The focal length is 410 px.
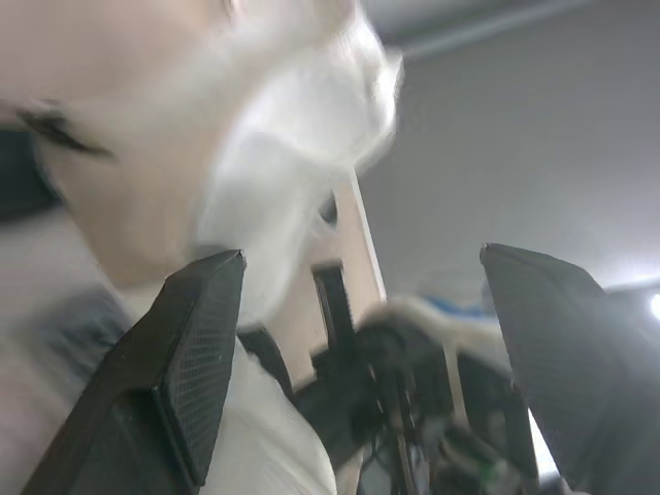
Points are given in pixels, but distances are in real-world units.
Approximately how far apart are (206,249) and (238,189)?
16mm

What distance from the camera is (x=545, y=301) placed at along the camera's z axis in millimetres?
75

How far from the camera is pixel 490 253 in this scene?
0.331 feet

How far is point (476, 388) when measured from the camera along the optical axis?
162 mm

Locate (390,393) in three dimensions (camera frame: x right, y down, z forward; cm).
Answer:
(2.6, 6.6, 18.0)

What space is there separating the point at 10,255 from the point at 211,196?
0.163ft

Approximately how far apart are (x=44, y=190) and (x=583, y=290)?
0.12 metres

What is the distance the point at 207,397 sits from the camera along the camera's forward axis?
72mm

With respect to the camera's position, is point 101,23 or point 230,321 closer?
point 230,321

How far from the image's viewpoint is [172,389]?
5.9 centimetres

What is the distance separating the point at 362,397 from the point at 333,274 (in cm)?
6.4

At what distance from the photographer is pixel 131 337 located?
0.06 meters

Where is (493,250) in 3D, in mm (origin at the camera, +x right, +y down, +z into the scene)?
(40, 1, 100)

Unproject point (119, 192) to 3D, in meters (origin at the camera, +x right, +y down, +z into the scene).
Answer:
(-0.053, -0.013, 0.101)

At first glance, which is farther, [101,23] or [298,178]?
[101,23]

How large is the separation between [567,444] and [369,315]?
0.16 m

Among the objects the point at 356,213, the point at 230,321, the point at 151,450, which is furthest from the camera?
the point at 356,213

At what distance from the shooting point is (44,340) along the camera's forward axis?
0.306 ft

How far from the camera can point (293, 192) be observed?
0.11 metres

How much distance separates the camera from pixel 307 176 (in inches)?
4.34

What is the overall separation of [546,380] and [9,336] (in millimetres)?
111

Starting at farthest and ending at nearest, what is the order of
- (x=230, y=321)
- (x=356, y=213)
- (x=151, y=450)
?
1. (x=356, y=213)
2. (x=230, y=321)
3. (x=151, y=450)

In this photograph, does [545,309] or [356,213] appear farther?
[356,213]
